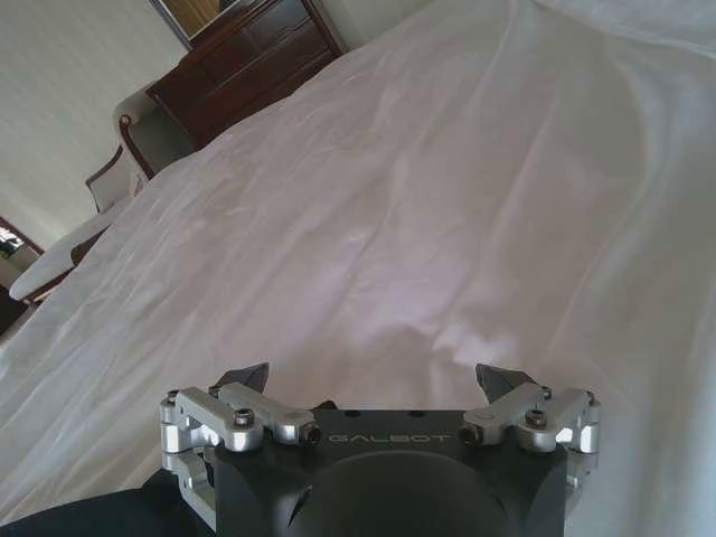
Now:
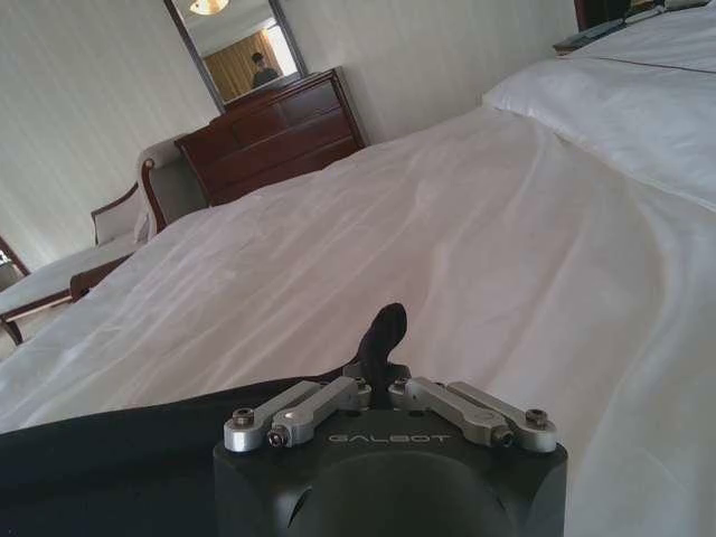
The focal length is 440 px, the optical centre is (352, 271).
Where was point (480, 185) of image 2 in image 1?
[445, 77]
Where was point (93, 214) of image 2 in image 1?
[87, 182]
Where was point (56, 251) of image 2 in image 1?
[63, 225]
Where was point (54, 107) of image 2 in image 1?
[16, 77]
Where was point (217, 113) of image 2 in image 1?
[184, 51]
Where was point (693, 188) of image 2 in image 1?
[683, 30]
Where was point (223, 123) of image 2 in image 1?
[192, 61]
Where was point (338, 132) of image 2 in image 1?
[317, 46]
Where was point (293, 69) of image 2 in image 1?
out of view
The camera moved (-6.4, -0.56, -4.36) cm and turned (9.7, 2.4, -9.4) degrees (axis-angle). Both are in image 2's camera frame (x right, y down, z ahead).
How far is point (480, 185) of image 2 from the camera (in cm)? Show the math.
Match in image 1: (445, 77)
Lens distortion: small
Corrected for the turn = (445, 77) rotated by (-9.7, -2.4, 9.4) degrees = (444, 176)
Shift in x = 444 − 480 = -36 px
Pixels from centre = 444 − 352 = 92 px
Depth = (focal length × move right − pixels from centre × move ahead) ÷ shift = (440 × (-6.4) − 92 × (-4.36)) ÷ (-36) = (-2816 − (-401.12)) ÷ (-36) = -2414.88 ÷ (-36) = 67.1 cm
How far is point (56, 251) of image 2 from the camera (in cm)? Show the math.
Match in image 1: (63, 225)
Lens distortion: small
Corrected for the turn = (63, 225) rotated by (-9.7, -2.4, 9.4) degrees = (45, 250)
Shift in x = 45 − 56 = -11 px
Pixels from centre = 45 − 352 = -307 px
Depth = (focal length × move right − pixels from centre × move ahead) ÷ shift = (440 × (-6.4) − (-307) × (-4.36)) ÷ (-11) = (-2816 − 1338.52) ÷ (-11) = -4154.52 ÷ (-11) = 377.7 cm
